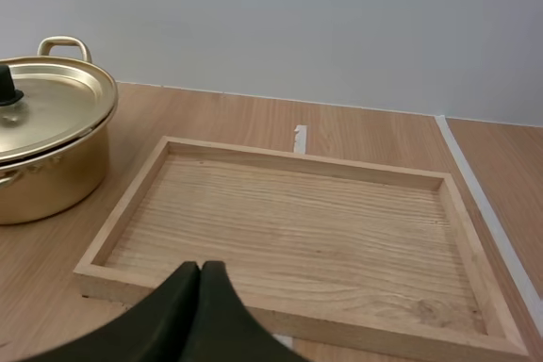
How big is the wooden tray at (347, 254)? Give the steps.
True span ≈ 26.1 cm
Opposite edges: (114, 208), (494, 278)
Span in pixels = sqrt((494 - 114)^2 + (278 - 208)^2) = 386 px
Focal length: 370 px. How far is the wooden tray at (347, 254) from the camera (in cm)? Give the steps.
Depth = focal length * true span / span in pixels = 370 * 26.1 / 386 = 25.0 cm
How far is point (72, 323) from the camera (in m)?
0.222
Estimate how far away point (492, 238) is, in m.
0.289
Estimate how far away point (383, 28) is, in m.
0.391
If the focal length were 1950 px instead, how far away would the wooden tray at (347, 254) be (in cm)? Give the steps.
Depth = focal length * true span / span in pixels = 1950 * 26.1 / 386 = 131.9 cm
